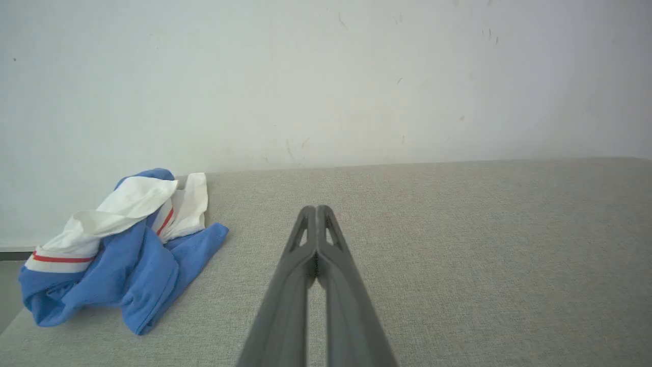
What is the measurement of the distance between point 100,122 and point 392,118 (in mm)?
649

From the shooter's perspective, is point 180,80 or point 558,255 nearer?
point 558,255

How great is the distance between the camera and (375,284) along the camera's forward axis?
0.243 metres

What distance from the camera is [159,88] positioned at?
0.512 m

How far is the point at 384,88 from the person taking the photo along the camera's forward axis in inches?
20.63

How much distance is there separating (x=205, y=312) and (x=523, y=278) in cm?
30.6

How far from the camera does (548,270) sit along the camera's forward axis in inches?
9.70

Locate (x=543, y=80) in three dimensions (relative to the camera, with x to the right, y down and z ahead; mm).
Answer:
(471, -207, 519)

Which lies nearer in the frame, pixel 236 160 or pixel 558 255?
pixel 558 255

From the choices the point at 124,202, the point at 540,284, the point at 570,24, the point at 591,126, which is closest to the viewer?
the point at 540,284

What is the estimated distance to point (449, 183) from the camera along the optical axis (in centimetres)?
39.2

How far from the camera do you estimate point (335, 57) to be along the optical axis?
1.604ft

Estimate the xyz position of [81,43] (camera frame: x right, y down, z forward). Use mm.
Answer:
(-460, -256, 457)

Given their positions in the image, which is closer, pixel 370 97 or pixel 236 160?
pixel 370 97

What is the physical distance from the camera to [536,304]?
220 mm

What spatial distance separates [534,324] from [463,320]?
6.1 centimetres

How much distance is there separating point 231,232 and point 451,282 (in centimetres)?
25.2

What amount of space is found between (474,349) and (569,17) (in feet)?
2.043

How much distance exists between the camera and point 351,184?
1.326 feet

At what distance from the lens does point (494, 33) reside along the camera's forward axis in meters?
0.468

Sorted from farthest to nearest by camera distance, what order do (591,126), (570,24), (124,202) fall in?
(591,126) > (570,24) > (124,202)

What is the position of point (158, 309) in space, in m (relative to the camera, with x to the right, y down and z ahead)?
(-0.151, 0.122, 0.228)

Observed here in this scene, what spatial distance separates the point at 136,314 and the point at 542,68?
2.512 feet
